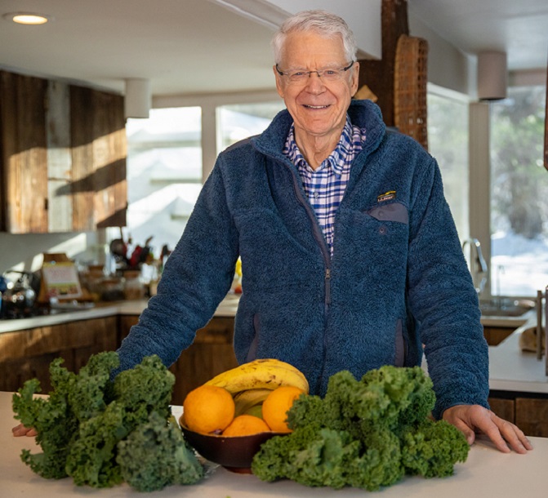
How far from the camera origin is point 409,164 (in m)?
1.89

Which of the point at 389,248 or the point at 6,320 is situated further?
the point at 6,320

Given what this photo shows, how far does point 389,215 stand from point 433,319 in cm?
25

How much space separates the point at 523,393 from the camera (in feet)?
9.43

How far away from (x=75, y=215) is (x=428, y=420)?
14.5 ft

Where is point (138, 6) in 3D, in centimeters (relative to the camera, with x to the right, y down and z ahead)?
(-58, -103, 361)

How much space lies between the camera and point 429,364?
5.62 ft

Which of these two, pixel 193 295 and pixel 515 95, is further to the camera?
pixel 515 95

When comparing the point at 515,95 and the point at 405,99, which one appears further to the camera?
the point at 515,95

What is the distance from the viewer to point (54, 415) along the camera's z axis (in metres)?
1.33

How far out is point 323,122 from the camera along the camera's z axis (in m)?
1.85

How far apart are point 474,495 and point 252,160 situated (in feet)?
3.16

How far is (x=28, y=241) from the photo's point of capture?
5555 mm

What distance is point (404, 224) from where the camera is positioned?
184cm

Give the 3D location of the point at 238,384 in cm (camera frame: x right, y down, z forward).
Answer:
(-6, 23, 144)

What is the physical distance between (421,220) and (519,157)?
582 centimetres

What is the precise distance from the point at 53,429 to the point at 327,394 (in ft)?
1.44

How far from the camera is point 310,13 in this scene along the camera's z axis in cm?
180

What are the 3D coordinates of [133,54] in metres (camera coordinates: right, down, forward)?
(-0.77, -1.07, 4.66)

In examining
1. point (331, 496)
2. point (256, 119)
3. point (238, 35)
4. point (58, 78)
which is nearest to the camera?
point (331, 496)

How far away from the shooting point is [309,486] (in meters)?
1.29

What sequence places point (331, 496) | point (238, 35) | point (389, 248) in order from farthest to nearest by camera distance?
point (238, 35) > point (389, 248) > point (331, 496)

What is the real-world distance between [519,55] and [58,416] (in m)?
6.12
